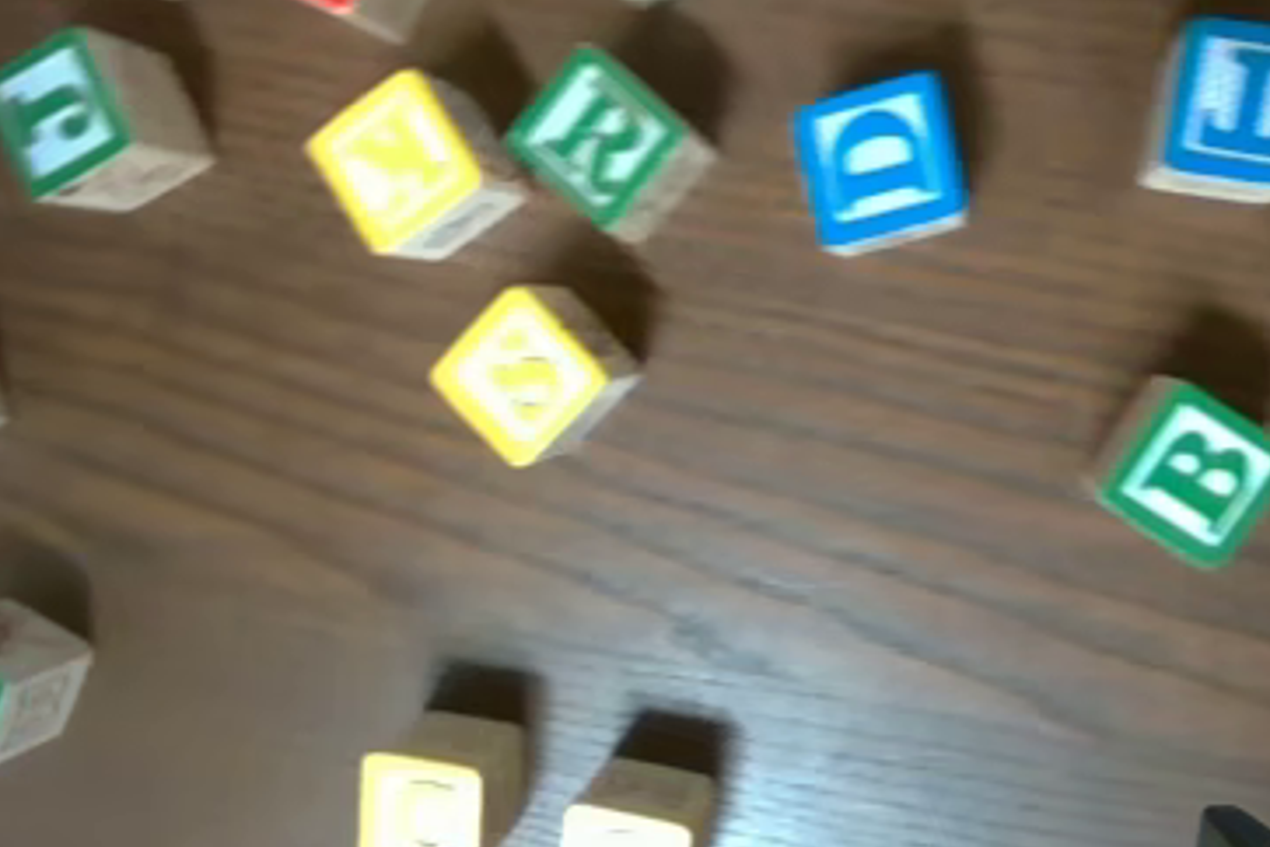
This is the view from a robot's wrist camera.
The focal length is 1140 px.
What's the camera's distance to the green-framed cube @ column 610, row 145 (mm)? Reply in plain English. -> In camera coordinates, the green-framed cube @ column 610, row 145 has a depth of 243 mm.
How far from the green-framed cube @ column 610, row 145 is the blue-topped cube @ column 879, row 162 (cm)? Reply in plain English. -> The Euclidean distance from the blue-topped cube @ column 879, row 162 to the green-framed cube @ column 610, row 145 measures 5.8 cm.
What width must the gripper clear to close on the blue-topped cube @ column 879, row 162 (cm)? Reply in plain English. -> To fit around the blue-topped cube @ column 879, row 162, the fingers should spread 3.2 cm.
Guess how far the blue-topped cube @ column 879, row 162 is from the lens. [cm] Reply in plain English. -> Seen from the camera, the blue-topped cube @ column 879, row 162 lies at a depth of 23.6 cm.
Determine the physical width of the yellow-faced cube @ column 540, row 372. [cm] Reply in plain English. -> Width-wise, the yellow-faced cube @ column 540, row 372 comes in at 3.8 cm.
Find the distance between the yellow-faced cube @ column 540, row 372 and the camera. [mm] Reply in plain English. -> In this image, the depth of the yellow-faced cube @ column 540, row 372 is roughly 253 mm.
